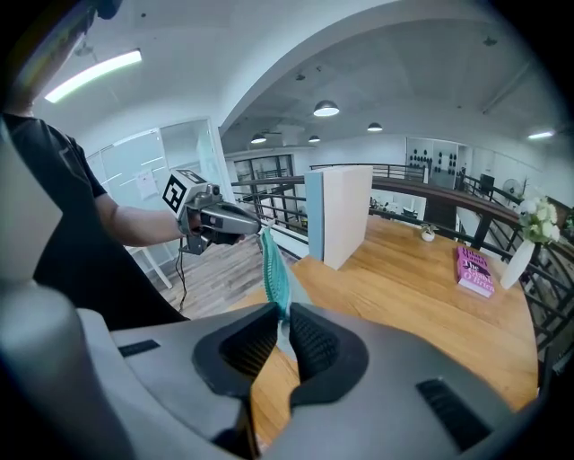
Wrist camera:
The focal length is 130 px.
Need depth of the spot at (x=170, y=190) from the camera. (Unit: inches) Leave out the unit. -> 7.7
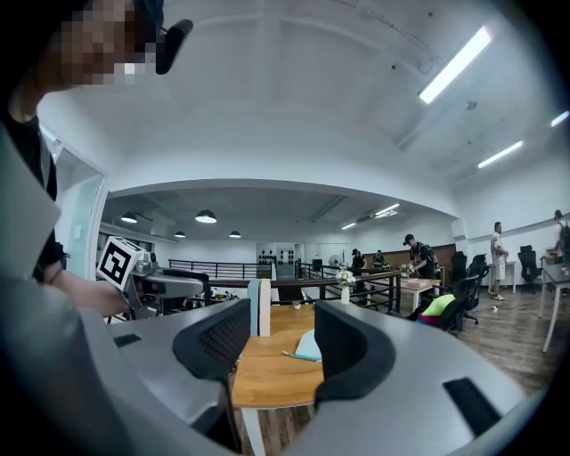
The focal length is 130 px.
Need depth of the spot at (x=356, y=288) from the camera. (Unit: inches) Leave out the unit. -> 108.6
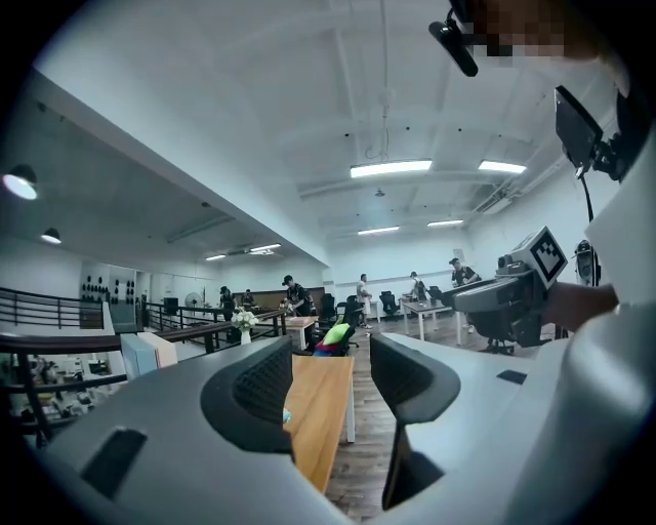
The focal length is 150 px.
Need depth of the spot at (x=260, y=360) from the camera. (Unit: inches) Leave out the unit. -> 2.3
